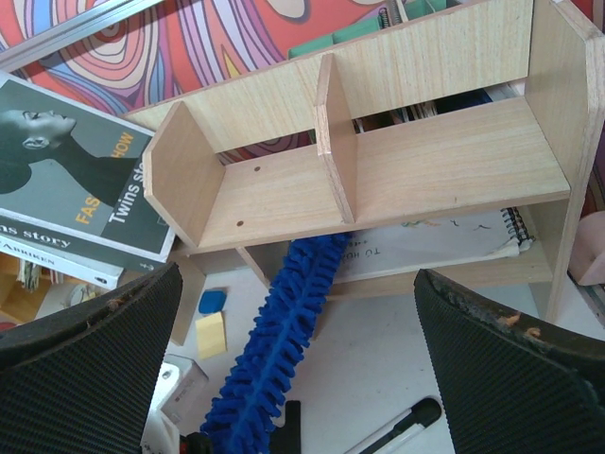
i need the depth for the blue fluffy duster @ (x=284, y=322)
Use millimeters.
382 mm.
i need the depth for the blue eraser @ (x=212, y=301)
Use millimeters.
690 mm.
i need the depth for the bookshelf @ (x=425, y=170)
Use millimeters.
375 mm.
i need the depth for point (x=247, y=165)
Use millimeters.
504 mm.
